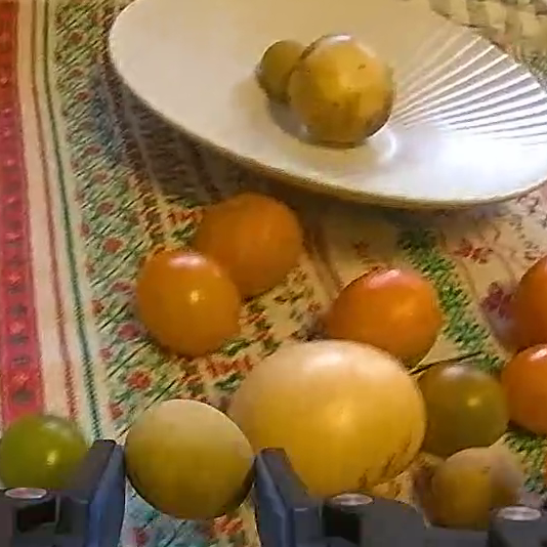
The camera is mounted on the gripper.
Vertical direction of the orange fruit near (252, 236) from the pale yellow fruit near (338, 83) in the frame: down
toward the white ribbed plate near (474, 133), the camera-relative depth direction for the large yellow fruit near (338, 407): farther
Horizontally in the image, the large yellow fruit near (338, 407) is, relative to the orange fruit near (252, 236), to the right.
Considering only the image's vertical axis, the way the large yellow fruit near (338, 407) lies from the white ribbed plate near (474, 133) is down.
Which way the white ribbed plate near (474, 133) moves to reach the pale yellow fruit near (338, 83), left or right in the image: left.
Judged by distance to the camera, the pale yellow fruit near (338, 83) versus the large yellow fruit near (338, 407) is farther.
